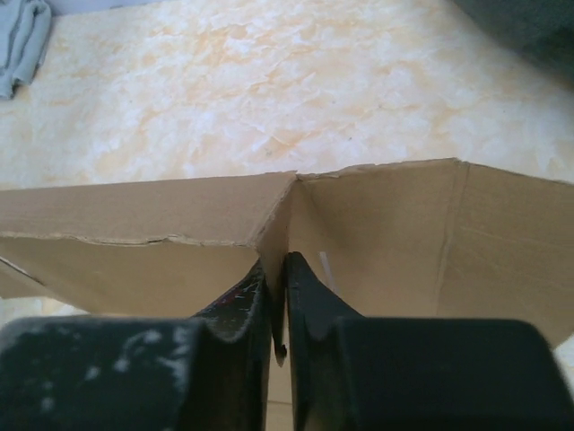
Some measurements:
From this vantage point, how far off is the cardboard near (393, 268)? approximately 8.1 inches
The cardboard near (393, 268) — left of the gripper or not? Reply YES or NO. NO
